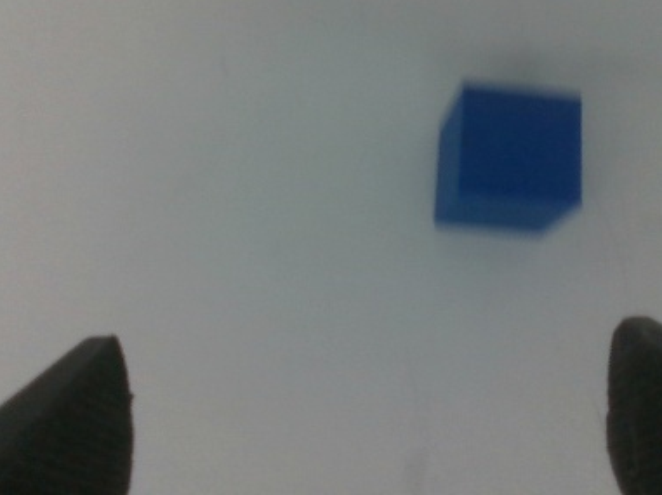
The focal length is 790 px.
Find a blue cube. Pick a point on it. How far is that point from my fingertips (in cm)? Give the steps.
Where the fingertips would meet: at (376, 386), depth ≈ 11.9 cm
Blue cube: at (508, 155), depth ≈ 30.8 cm
Ahead = object depth − fingertip depth = 30.8 − 11.9 = 18.9 cm
Right of the fingertips ≈ 5.8 cm
Down from the fingertips ≈ -4.1 cm
Straight-line distance = √(ahead² + right² + down²) = √(18.9² + 5.8² + (-4.1)²) = 20.2 cm
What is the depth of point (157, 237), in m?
0.336
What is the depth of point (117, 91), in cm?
35.5
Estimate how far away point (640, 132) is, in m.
0.372
